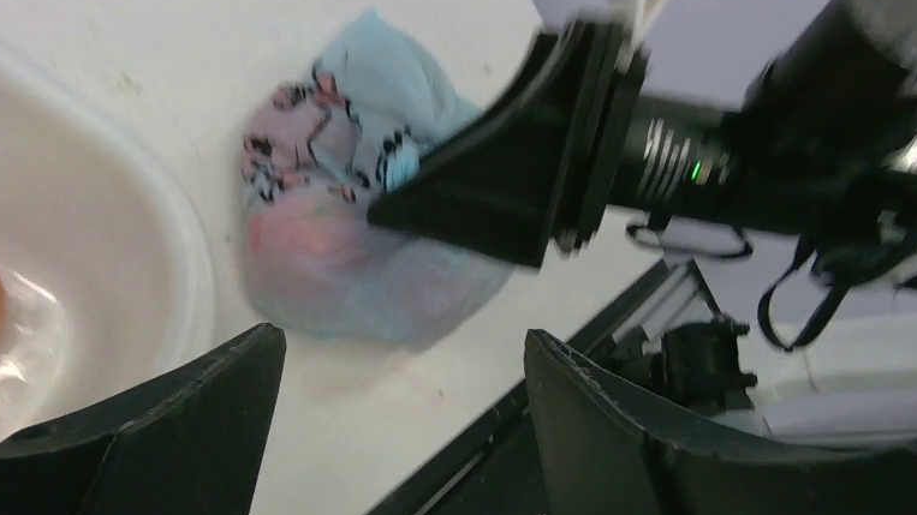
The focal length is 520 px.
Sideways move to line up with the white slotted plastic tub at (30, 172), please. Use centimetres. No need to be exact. Estimate: 17 centimetres to the left.
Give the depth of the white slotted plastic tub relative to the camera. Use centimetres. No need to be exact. Its depth is about 23 centimetres.
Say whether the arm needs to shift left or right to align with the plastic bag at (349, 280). For the plastic bag, it's left.
